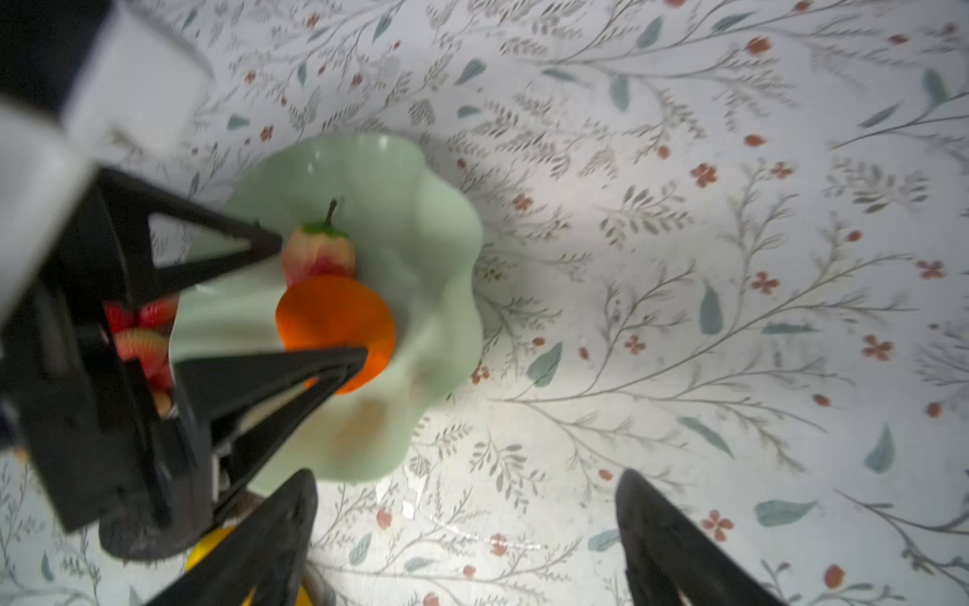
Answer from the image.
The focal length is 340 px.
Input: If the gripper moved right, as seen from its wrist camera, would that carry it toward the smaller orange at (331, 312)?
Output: no
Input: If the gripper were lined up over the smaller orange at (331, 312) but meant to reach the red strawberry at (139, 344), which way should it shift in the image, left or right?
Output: left
